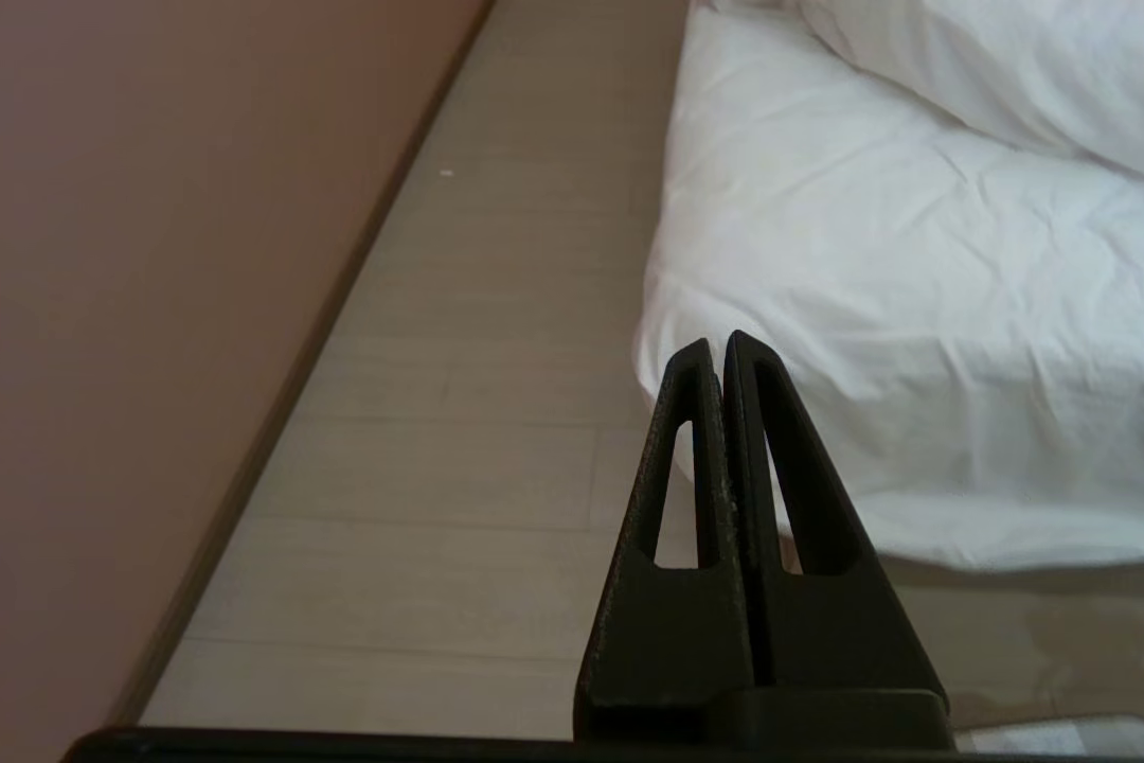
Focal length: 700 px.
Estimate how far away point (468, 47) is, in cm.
205.9
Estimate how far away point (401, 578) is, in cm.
103.0
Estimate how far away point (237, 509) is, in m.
1.097
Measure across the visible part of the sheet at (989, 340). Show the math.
Physical span ≈ 41.1 cm
Edges: (904, 556), (1062, 160)
Span in the image = √((1062 − 904)² + (556 − 160)²) = 426 px
